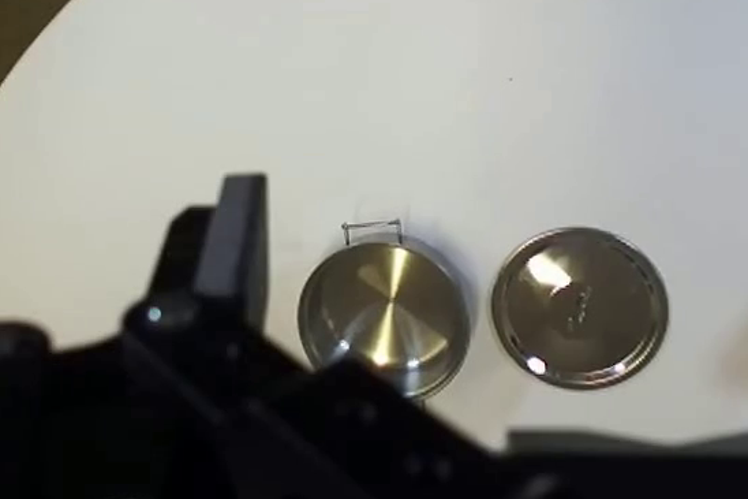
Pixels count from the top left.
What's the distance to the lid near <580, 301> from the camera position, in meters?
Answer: 0.589 m or so.
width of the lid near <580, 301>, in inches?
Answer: Around 4.0 in, I'd say.
